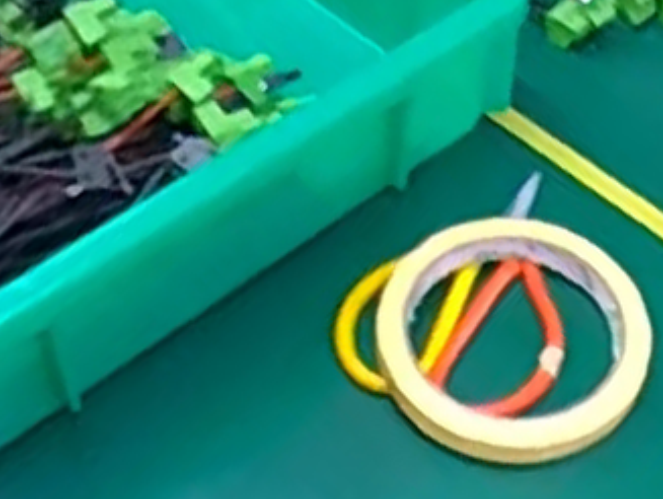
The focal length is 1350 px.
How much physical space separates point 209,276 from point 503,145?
140 mm

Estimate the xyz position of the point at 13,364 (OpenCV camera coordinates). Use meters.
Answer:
(-0.098, 0.035, 0.440)

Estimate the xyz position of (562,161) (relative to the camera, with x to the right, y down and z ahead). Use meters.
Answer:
(0.095, -0.036, 0.553)

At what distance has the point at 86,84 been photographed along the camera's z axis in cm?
48.8

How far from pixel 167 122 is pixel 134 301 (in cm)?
8.0

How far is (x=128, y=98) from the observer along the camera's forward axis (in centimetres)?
48.5

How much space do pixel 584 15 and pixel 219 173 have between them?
21.1 cm

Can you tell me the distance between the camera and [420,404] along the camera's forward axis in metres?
0.466

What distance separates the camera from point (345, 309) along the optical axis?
50.1 cm

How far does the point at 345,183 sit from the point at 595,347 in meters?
0.113

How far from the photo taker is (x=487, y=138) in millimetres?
557

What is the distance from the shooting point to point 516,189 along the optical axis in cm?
54.0

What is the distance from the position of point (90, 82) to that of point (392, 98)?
4.15 inches

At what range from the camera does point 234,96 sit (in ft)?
1.695

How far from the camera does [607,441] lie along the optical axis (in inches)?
17.99

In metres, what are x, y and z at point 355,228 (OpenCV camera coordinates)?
(0.010, -0.008, 0.525)

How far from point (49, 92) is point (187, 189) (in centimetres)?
7.2

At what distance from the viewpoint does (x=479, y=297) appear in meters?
0.502
